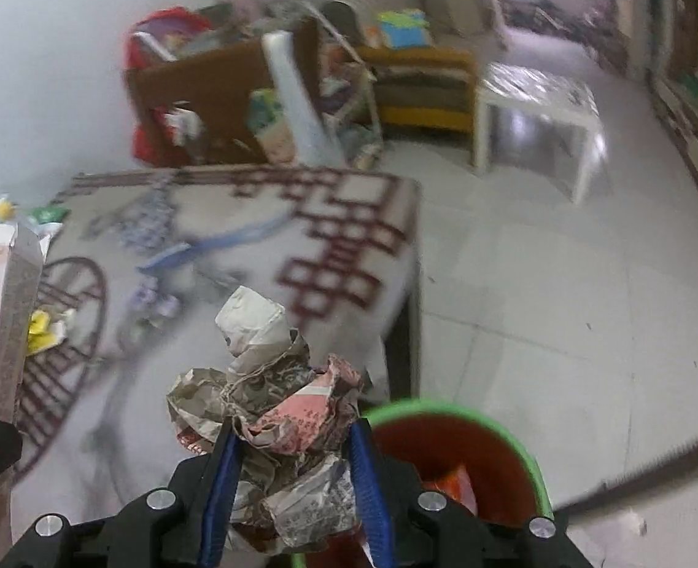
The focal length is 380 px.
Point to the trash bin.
527,464
